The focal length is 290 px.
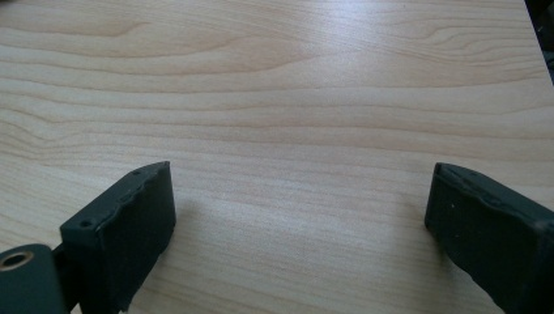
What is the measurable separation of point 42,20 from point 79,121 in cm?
7.5

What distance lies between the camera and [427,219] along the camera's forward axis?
9.6 centimetres

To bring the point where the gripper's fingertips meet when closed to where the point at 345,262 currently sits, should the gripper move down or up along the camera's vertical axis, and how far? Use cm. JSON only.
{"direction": "down", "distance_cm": 2.8}

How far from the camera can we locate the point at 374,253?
0.10 m

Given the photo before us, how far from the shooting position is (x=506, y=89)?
128 mm

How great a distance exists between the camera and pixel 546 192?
0.346ft

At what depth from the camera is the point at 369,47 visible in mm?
140

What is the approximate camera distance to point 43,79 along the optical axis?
130 millimetres

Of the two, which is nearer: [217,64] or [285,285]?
[285,285]

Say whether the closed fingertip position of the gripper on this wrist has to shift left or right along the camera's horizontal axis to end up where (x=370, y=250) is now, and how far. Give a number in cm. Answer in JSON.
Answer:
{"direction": "right", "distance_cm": 2.3}

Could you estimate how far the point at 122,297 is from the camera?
0.06 metres

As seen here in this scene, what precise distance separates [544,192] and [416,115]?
0.175 ft

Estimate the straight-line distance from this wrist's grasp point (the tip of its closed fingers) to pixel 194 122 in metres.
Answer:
0.05

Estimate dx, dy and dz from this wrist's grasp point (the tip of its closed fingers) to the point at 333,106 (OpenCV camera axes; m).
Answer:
(0.016, -0.028, 0.011)

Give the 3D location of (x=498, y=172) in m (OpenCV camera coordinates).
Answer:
(0.086, 0.006, 0.109)

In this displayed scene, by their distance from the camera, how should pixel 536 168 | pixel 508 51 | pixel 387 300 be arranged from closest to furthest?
pixel 387 300
pixel 536 168
pixel 508 51

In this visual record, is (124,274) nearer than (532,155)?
Yes

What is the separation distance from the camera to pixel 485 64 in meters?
0.14

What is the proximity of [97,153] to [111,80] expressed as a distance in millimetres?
38

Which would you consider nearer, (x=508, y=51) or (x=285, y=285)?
(x=285, y=285)

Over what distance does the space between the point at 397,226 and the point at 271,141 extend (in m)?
0.06

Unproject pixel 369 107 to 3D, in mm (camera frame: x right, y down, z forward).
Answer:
(40, -21, 123)

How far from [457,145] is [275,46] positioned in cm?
9.3

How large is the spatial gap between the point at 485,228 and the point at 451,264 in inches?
1.35

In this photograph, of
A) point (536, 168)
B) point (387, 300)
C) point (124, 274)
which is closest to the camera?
point (124, 274)

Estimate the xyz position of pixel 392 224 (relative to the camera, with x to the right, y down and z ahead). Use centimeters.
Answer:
(4.1, 2.4, 10.0)

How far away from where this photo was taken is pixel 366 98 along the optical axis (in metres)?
0.12
